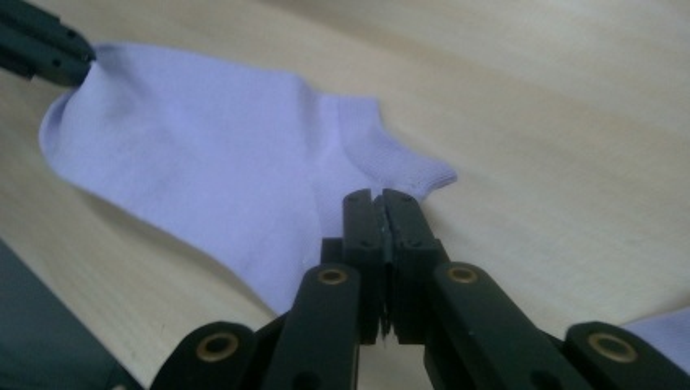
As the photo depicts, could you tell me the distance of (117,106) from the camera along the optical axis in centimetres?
16.4

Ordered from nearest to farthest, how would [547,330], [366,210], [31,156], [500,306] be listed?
[500,306] → [366,210] → [547,330] → [31,156]

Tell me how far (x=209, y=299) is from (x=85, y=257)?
0.069m

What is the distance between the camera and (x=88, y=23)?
0.218 meters

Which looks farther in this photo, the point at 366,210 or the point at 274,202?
the point at 274,202

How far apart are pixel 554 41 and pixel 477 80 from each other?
0.123 feet

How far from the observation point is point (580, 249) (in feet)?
0.409

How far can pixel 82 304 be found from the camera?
155mm

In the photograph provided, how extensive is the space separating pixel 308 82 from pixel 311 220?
77 mm

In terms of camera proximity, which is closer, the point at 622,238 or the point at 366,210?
the point at 366,210

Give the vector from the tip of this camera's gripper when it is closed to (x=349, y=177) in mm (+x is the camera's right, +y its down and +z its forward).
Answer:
(-7, -13, 21)

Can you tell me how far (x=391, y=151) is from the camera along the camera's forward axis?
14.5cm

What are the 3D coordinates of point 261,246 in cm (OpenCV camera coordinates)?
(-3.1, 2.0, 13.4)

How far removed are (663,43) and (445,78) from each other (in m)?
0.087

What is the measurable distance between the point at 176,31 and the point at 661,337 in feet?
0.835

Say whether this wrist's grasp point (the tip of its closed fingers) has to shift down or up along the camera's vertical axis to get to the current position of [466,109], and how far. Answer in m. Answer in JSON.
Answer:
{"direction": "up", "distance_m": 0.043}

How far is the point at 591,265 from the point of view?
0.401 ft

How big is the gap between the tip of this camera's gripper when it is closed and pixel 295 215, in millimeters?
32

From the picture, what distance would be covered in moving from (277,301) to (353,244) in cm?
5.9

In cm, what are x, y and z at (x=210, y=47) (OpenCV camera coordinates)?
(-7.3, -8.0, 19.1)

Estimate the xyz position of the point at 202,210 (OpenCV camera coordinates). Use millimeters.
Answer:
(-58, 6, 143)

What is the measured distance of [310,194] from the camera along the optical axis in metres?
0.133

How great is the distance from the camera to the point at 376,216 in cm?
9.4

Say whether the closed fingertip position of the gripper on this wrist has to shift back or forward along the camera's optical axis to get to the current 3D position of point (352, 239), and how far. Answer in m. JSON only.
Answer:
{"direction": "back", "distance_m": 0.034}

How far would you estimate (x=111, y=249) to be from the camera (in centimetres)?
16.2

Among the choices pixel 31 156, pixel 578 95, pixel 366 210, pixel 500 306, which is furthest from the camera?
pixel 31 156

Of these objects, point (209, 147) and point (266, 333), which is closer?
point (266, 333)
